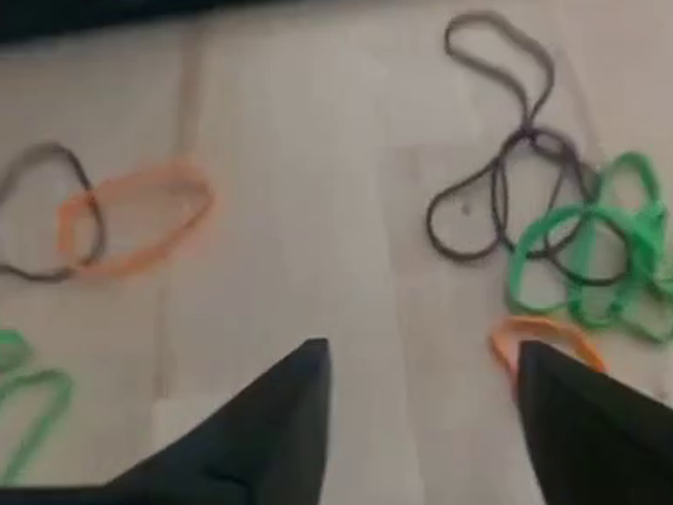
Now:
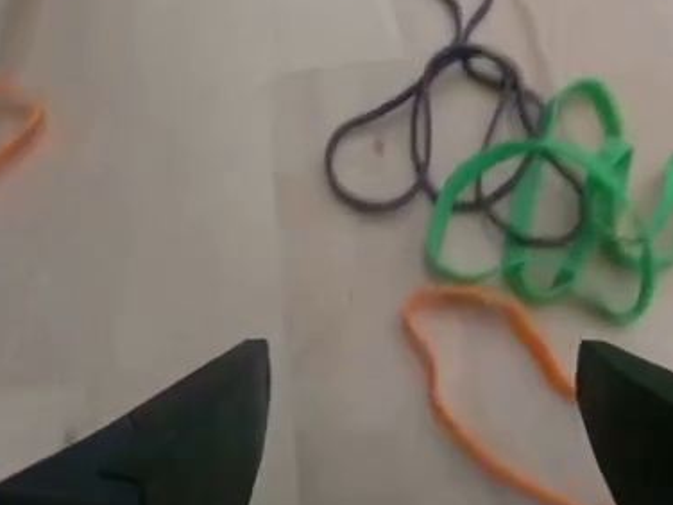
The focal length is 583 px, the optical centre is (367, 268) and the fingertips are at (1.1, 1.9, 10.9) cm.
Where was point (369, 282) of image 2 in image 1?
[463, 314]
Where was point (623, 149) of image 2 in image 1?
[659, 210]
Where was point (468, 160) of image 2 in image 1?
[536, 220]
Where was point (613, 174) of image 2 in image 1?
[651, 230]
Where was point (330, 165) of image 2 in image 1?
[430, 225]
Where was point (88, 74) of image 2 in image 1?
[243, 157]
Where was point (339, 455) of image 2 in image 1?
[445, 446]
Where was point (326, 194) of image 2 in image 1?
[427, 247]
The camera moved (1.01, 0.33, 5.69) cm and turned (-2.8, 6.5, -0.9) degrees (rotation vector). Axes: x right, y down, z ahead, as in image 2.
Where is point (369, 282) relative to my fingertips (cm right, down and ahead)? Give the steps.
In image 1: (463, 314)
Lens distortion: small
With the camera's turn undone = (463, 314) rotated by (2.8, -6.5, 0.9) degrees = (395, 286)
Shift in x = 395 - 369 = 26 px
Pixels from centre = 395 - 367 = 28 px
Depth = (focal length × move right - pixels from centre × move ahead) / shift = (583 × 1.01 - 28 × 5.69) / 26 = (588.83 - 159.32) / 26 = 429.51 / 26 = 16.5 cm
Right of the camera = (x - centre x) × depth / focal length = (369 - 367) × 16.5 / 583 = 0.1 cm
Down from the camera = (y - centre y) × depth / focal length = (282 - 268) × 16.5 / 583 = 0.4 cm
From the fingertips = (right, down, depth) - fingertips = (0.1, 0.4, 16.5) - (1.1, 1.9, 10.9) = (-1.0, -1.5, 5.6) cm
Between the fingers? no
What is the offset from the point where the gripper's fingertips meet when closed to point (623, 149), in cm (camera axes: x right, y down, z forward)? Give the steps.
In image 1: (659, 210)
Lens distortion: small
With the camera's turn undone = (659, 210) rotated by (2.8, -6.5, 0.9) degrees = (583, 188)
Shift in x = 583 - 623 = -40 px
Pixels from centre = 583 - 367 = 216 px
Depth = (focal length × move right - pixels from centre × move ahead) / shift = (583 × 1.01 - 216 × 5.69) / (-40) = (588.83 - 1229.04) / (-40) = -640.21 / (-40) = 16.0 cm
Right of the camera = (x - centre x) × depth / focal length = (623 - 367) × 16.0 / 583 = 7.0 cm
Down from the camera = (y - centre y) × depth / focal length = (149 - 268) × 16.0 / 583 = -3.3 cm
From the fingertips = (right, down, depth) - fingertips = (7.0, -3.3, 16.0) - (1.1, 1.9, 10.9) = (5.9, -5.2, 5.1) cm
Between the fingers? no
